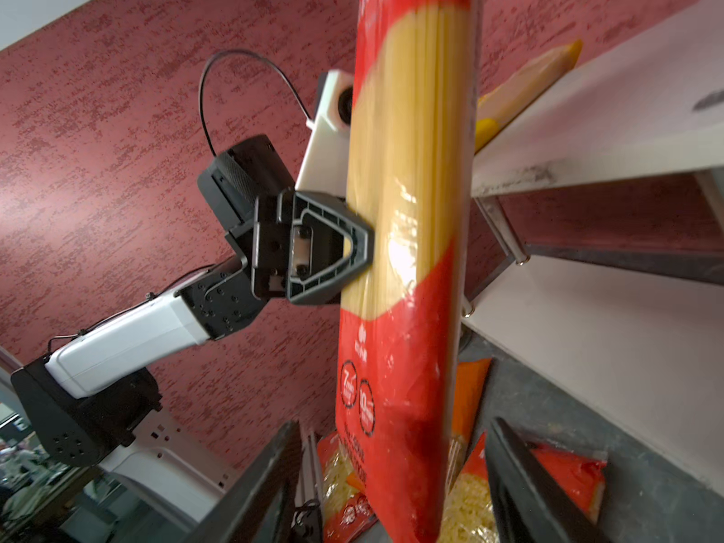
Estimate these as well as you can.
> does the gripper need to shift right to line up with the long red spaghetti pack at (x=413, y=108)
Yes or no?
yes
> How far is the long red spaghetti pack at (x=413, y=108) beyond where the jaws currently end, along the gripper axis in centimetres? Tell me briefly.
Still 5.5 cm.
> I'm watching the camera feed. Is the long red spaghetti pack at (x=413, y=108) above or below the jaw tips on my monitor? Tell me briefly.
The long red spaghetti pack at (x=413, y=108) appears above the jaw tips in the picture.
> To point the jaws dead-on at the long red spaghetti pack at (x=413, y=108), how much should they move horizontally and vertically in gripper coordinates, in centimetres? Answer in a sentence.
The gripper should go 1.0 cm right and 8.5 cm up.
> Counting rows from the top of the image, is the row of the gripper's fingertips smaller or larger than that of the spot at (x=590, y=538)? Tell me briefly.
The row number is smaller for the gripper's fingertips.
